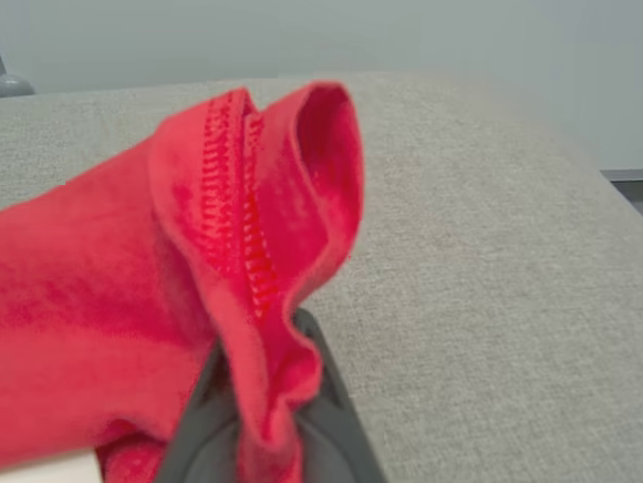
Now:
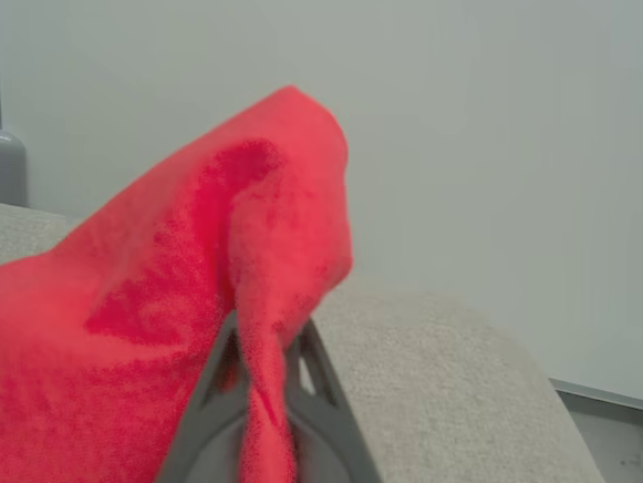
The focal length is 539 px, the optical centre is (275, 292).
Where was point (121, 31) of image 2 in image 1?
out of view
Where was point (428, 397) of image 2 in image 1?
[409, 127]
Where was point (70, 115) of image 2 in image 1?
[60, 47]
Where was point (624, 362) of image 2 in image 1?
out of view
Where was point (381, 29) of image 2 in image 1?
out of view
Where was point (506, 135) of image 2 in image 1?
out of view
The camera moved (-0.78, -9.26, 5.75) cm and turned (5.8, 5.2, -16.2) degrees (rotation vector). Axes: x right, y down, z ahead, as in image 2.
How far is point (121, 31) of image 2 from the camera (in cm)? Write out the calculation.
Match in image 1: out of view, so can't triangulate
Estimated depth ≈ 45.8 cm
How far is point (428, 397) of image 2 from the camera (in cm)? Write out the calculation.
Match in image 1: (409, 127)
Lens distortion: small
With the camera's turn undone = (409, 127) rotated by (-5.8, -5.2, 16.2) degrees = (388, 222)
Disparity in y = 222 - 397 = -175 px
Pixels from centre = 222 - 292 = -70 px
Depth = (focal length * move down - pixels from centre * move ahead) / disparity = (539 * (-9.26) - (-70) * 5.75) / (-175) = (-4991.14 - (-402.5)) / (-175) = -4588.64 / (-175) = 26.2 cm
